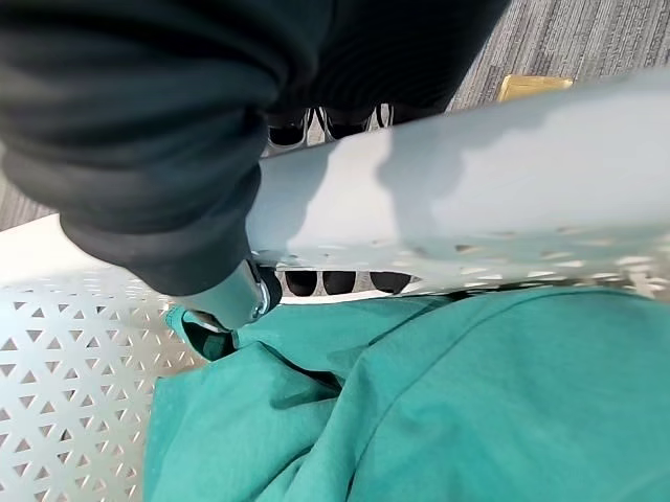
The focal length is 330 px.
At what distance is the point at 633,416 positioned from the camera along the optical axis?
86 mm

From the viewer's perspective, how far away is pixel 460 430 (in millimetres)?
104

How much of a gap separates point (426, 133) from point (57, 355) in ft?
0.656

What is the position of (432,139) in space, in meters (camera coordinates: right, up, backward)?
(0.022, 0.025, -0.064)

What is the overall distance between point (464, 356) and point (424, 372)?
0.047 feet

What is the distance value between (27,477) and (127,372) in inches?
2.42

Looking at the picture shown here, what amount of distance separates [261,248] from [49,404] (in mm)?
163

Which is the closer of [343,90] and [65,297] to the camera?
[343,90]

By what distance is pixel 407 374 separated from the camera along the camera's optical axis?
0.378ft

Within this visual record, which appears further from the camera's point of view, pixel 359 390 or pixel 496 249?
pixel 359 390

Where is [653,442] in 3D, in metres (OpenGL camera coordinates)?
(0.085, -0.045, -0.082)

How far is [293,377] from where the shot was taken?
147 mm

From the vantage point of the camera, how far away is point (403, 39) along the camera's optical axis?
2.20 inches

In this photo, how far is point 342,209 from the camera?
0.233ft

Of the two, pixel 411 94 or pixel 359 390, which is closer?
pixel 411 94

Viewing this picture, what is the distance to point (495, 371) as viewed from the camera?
105 mm

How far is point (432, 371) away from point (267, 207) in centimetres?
7.9

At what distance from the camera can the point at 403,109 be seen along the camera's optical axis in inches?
3.32

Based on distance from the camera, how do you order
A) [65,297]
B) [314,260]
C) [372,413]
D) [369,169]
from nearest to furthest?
[369,169], [314,260], [372,413], [65,297]

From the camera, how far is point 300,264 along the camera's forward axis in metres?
0.093

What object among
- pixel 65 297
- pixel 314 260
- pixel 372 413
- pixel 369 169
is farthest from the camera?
pixel 65 297

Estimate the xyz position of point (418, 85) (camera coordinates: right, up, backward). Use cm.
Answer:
(2.2, 4.0, -7.3)

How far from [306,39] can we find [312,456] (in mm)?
117
